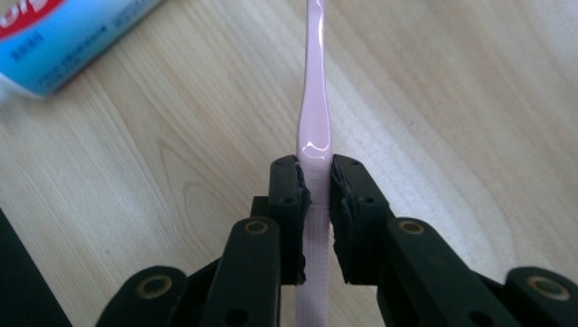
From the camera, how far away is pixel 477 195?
0.166 m

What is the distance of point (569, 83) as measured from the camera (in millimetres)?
169

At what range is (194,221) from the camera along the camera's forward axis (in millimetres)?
171

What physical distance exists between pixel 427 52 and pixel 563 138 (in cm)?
9.0

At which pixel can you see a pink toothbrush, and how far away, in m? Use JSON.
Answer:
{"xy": [314, 123], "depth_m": 0.093}

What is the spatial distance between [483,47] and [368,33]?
67 millimetres

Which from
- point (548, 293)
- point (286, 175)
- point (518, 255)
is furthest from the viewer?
point (518, 255)

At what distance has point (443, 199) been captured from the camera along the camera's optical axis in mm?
167

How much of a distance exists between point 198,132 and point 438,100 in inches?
5.55

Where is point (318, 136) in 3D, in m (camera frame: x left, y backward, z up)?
(-0.009, -0.093, 0.008)

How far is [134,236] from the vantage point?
171mm

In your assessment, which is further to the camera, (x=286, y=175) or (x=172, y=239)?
(x=172, y=239)

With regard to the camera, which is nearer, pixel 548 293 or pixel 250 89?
pixel 548 293

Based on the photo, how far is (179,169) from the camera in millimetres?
173

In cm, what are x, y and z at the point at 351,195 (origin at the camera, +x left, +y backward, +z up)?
(-1.7, -8.0, -0.9)

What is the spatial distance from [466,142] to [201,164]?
15.4cm

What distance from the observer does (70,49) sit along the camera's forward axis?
0.517 ft

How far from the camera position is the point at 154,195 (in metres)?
0.173
